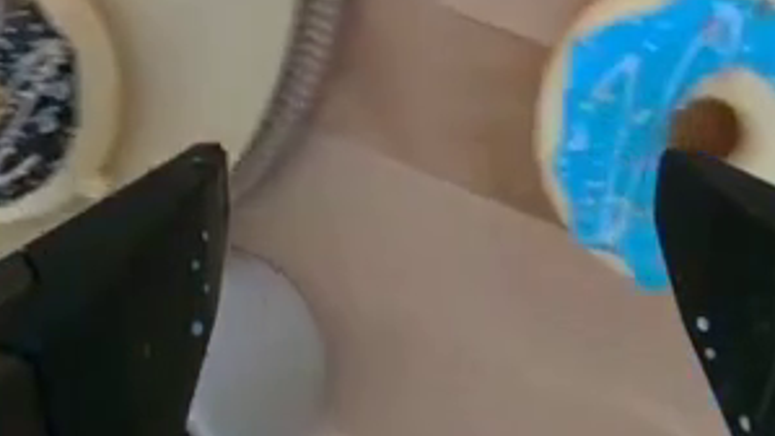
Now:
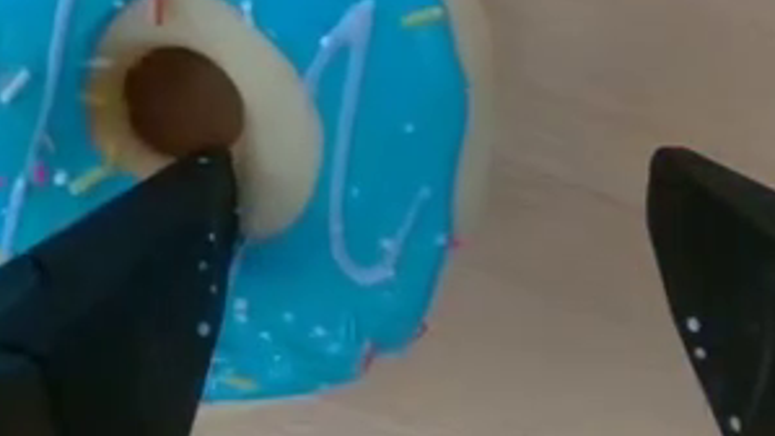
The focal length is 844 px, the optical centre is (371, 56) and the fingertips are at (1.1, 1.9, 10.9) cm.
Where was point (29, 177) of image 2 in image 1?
[647, 161]
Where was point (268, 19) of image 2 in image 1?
out of view
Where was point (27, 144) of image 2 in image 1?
[648, 144]
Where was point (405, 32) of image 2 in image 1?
out of view
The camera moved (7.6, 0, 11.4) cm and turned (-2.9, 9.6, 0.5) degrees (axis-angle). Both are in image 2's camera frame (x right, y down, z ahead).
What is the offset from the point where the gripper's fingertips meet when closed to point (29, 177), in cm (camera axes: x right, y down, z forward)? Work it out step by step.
In image 1: (647, 161)
Lens distortion: small
Corrected for the turn = (647, 161) rotated by (2.9, -9.6, -0.5) degrees = (497, 113)
Disparity in x = 497 − 29 = 468 px
Pixels from centre = 497 − 371 = 126 px
Depth = (focal length × move right − pixels from centre × move ahead) / disparity = (844 × 7.6 − 126 × 11.4) / 468 = (6414.4 − 1436.4) / 468 = 4978 / 468 = 10.6 cm
Right of the camera = (x − centre x) × depth / focal length = (29 − 371) × 10.6 / 844 = -4.3 cm
Down from the camera = (y − centre y) × depth / focal length = (177 − 56) × 10.6 / 844 = 1.5 cm
Offset = (right, down, depth) − fingertips = (-4.3, 1.5, 10.6) − (1.1, 1.9, 10.9) = (-5.4, -0.4, -0.3) cm
Between the fingers? no
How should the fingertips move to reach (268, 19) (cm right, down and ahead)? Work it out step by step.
In image 1: out of view, so can't triangulate
Depth by eye ≈ 9.8 cm
Right of the camera = (x − centre x) × depth / focal length = (268 − 371) × 9.8 / 844 = -1.2 cm
Down from the camera = (y − centre y) × depth / focal length = (19 − 56) × 9.8 / 844 = -0.4 cm
Offset = (right, down, depth) − fingertips = (-1.2, -0.4, 9.8) − (1.1, 1.9, 10.9) = (-2.3, -2.3, -1.1) cm
Between the fingers? no
